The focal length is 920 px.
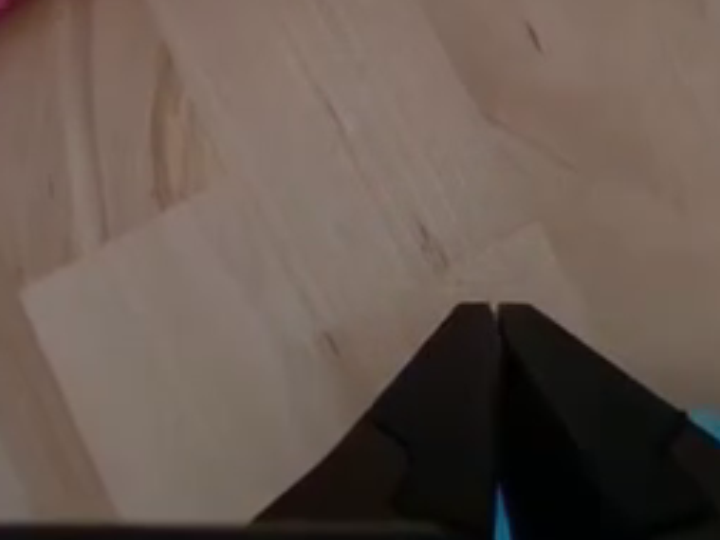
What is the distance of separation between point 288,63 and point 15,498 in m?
0.095

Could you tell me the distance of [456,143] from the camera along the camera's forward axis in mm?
168

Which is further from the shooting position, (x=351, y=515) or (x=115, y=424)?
(x=115, y=424)

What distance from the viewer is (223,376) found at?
6.79 inches

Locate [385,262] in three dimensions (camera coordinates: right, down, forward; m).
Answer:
(0.005, -0.001, 0.169)

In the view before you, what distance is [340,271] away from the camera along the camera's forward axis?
0.170 meters

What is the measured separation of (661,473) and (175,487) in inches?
4.82

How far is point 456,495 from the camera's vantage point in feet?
0.208

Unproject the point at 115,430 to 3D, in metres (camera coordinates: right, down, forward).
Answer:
(-0.044, 0.029, 0.175)

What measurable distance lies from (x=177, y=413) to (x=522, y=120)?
0.271ft

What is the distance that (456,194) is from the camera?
0.167 metres

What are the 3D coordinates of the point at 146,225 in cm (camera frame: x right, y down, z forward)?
(-4.0, -0.9, 17.6)

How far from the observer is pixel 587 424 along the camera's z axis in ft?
0.244

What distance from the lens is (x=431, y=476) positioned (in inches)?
2.60

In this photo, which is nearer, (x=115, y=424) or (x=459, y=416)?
(x=459, y=416)

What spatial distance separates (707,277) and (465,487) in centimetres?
11.0

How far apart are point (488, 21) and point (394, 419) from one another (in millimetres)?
111

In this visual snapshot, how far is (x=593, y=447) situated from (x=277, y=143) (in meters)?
0.114

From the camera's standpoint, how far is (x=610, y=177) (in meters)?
0.163

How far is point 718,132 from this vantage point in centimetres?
16.0

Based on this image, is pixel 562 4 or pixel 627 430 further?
pixel 562 4
